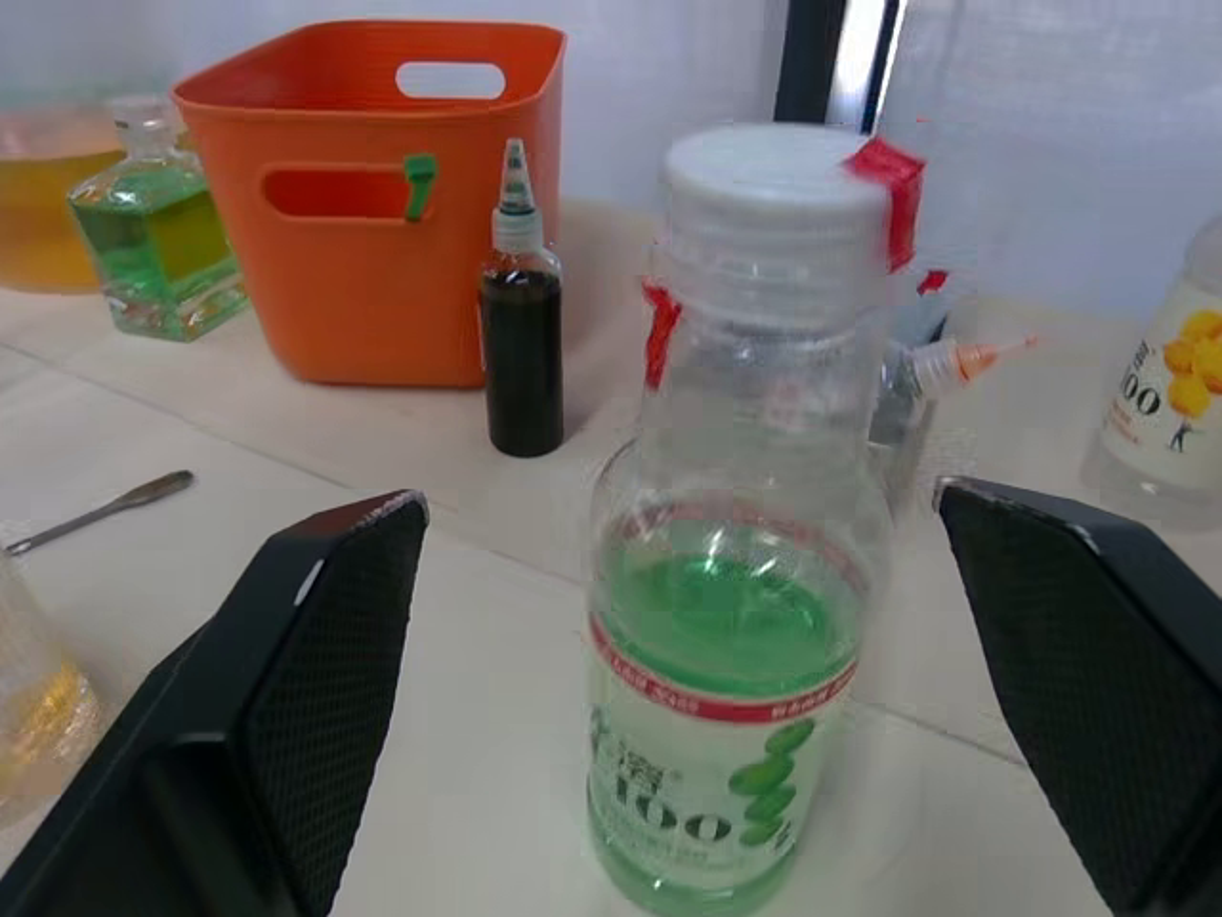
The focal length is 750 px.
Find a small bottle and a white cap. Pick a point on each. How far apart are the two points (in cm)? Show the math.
Small bottle: pixel (520, 281), depth ≈ 32.8 cm
White cap: pixel (516, 218), depth ≈ 32.1 cm
Offset in the image plane ≈ 2.6 cm
Depth offset = 32.8 − 32.1 = 0.7 cm
Distance = √(offset in the image plane² + depth offset²) = √(2.6² + 0.7²) = 2.7 cm
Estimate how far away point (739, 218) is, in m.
0.117
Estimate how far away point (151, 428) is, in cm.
38.4
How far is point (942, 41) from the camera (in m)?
0.601
